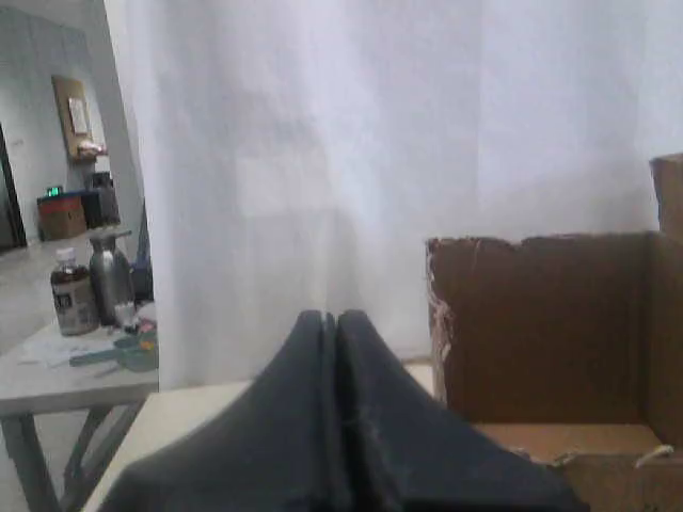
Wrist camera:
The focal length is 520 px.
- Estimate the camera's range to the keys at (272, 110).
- not visible
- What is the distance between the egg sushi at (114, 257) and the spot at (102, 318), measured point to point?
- not in view
- What's the camera's distance to the cardboard box at (544, 332)?
- 56.0 cm
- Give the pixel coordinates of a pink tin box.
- no pink tin box in this image
